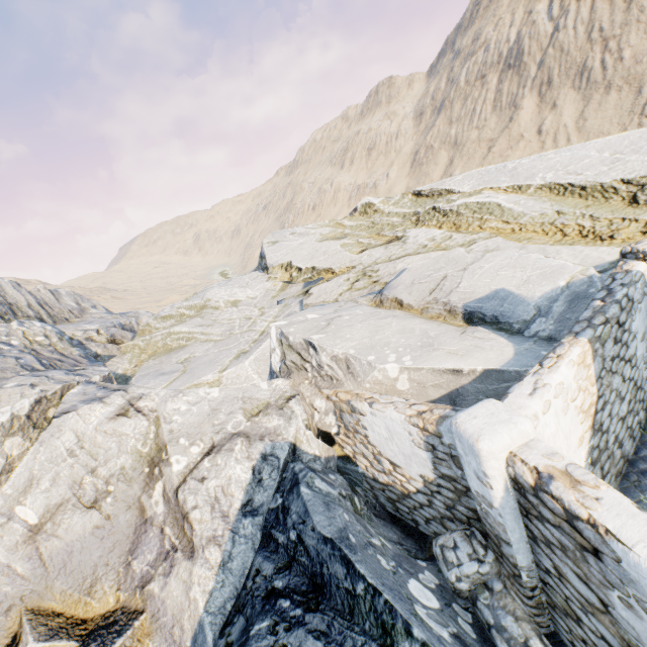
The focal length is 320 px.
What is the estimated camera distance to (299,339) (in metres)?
6.94

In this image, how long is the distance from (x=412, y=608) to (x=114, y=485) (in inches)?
208

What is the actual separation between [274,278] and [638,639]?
1352cm

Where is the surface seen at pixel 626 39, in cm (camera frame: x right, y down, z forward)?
(3156, -2956, 3372)

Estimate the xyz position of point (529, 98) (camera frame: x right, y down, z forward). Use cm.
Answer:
(2641, -2888, 4153)

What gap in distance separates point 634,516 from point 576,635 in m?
2.48

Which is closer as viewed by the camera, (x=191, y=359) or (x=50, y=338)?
(x=191, y=359)

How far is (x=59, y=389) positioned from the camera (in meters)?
8.03

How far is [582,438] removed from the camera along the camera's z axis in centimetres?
486

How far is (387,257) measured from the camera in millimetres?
11914

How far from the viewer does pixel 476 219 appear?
39.3 feet

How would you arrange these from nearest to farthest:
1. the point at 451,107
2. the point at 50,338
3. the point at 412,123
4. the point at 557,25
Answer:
the point at 50,338, the point at 557,25, the point at 451,107, the point at 412,123

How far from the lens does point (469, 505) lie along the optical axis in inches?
186

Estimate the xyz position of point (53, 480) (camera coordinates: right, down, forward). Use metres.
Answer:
(-4.89, 2.85, 5.86)

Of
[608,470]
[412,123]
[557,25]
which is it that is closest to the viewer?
[608,470]

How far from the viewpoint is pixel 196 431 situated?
612 cm

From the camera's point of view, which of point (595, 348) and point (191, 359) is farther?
point (191, 359)

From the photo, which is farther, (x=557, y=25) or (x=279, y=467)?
(x=557, y=25)

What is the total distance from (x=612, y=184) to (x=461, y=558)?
12.1 m

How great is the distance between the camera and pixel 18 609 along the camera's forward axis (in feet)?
16.9

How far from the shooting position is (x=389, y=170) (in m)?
63.4

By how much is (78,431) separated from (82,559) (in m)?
2.16

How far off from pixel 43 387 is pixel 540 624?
1045cm
